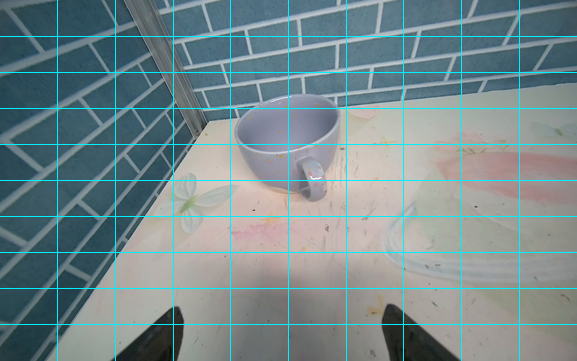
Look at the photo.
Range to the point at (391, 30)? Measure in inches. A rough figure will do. ~13 inches
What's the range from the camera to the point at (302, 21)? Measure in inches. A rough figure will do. ~13 inches
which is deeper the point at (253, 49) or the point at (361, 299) the point at (253, 49)
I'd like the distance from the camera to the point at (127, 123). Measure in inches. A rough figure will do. ~13 inches
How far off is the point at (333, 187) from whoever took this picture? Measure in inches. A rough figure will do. ~10 inches
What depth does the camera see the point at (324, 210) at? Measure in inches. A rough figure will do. ~9 inches
